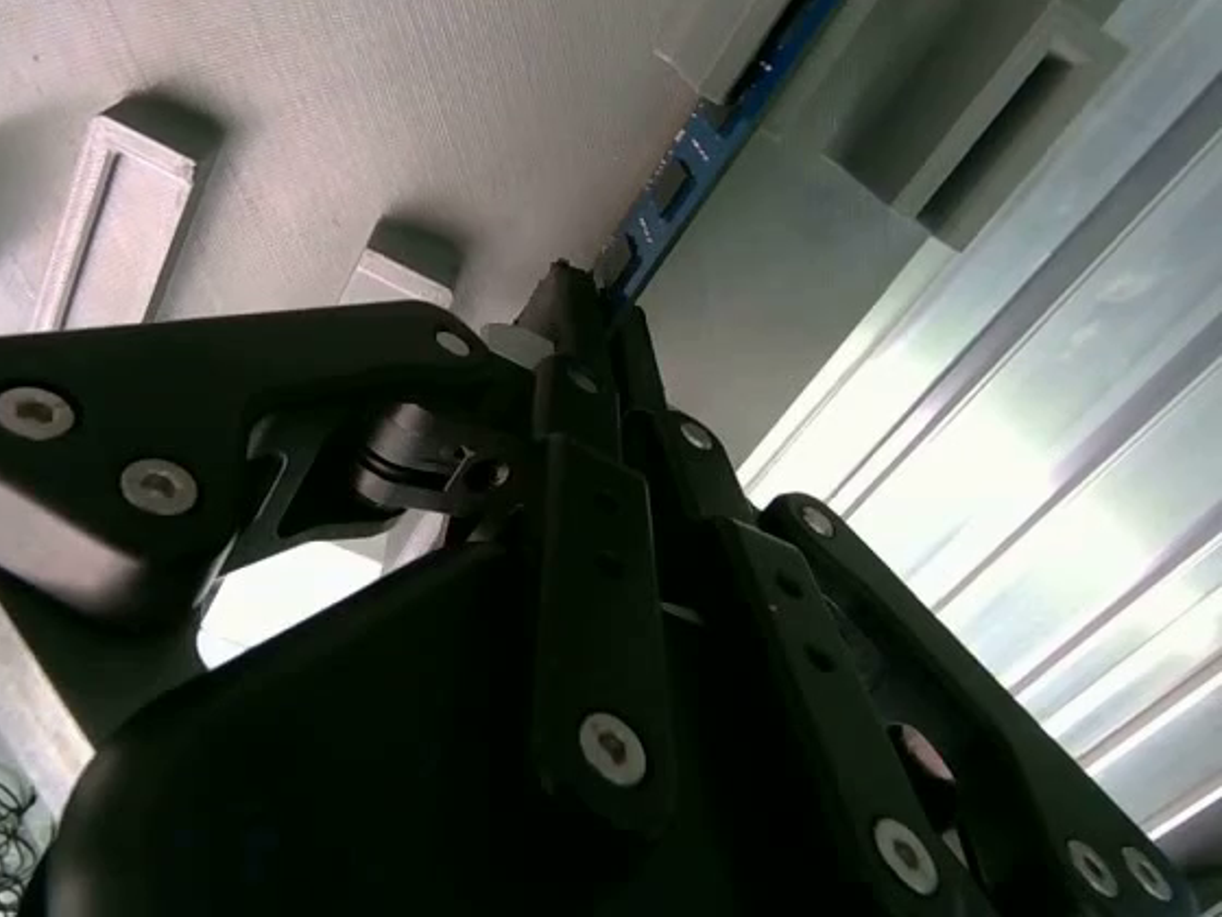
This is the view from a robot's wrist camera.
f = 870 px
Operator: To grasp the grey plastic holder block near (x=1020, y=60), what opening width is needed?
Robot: 2.4 cm
